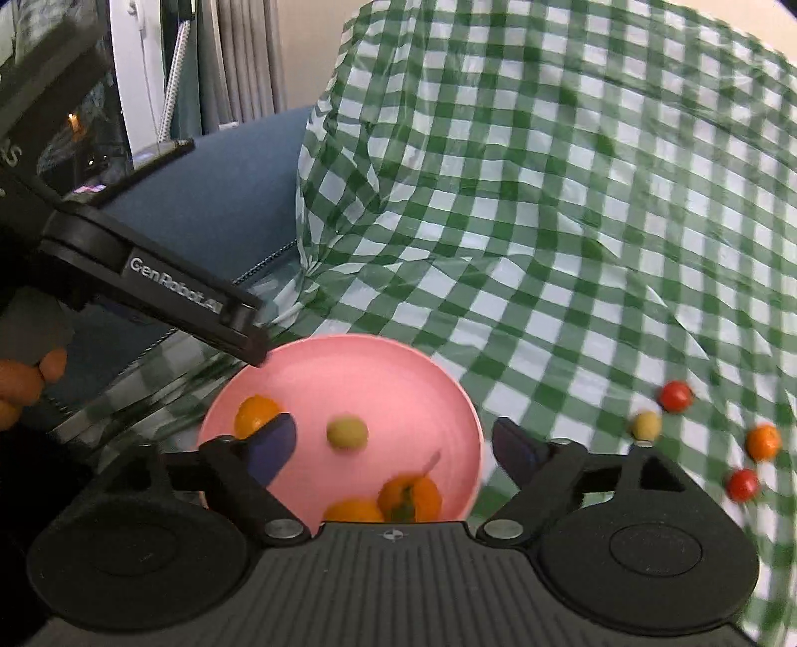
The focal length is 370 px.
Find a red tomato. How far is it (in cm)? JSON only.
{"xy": [676, 396], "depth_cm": 26.1}
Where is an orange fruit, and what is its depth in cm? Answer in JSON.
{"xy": [256, 413], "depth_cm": 24.2}
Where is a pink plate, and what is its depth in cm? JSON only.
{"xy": [369, 379], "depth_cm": 29.4}
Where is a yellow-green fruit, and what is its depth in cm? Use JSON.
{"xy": [346, 434], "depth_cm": 24.9}
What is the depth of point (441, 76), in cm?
45.9
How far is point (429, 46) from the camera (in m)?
0.45
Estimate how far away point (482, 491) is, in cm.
23.4
